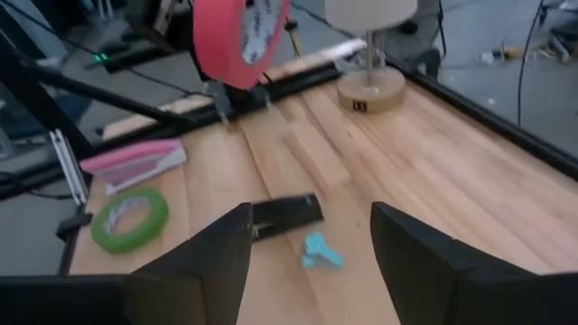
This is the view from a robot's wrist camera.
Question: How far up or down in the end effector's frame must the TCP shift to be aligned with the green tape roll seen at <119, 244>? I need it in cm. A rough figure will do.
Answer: Down 22 cm.

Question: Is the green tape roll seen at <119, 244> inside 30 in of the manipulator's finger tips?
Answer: Yes.

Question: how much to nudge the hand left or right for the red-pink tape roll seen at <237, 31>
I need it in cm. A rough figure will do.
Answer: Left 4 cm.

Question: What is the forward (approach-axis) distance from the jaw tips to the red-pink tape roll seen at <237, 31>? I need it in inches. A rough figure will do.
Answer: 4 in.

